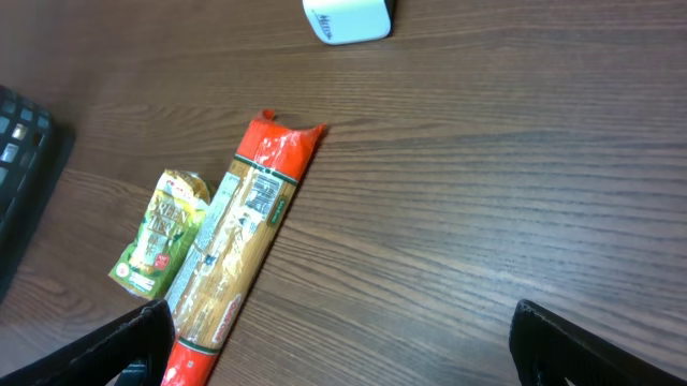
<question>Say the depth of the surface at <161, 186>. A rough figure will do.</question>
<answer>37 cm</answer>
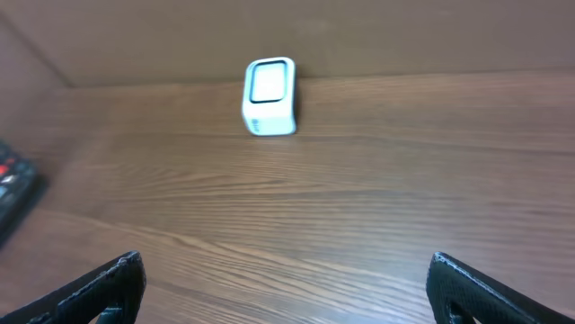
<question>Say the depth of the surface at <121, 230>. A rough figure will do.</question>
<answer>51 cm</answer>
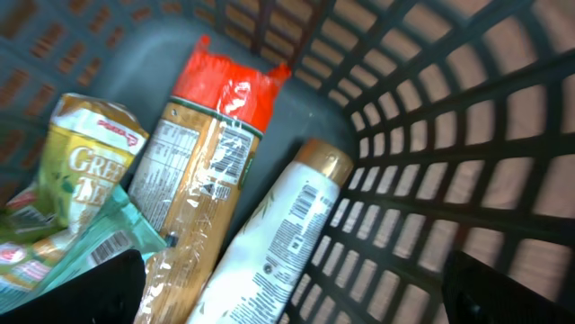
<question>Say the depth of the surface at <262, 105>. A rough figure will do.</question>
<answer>25 cm</answer>
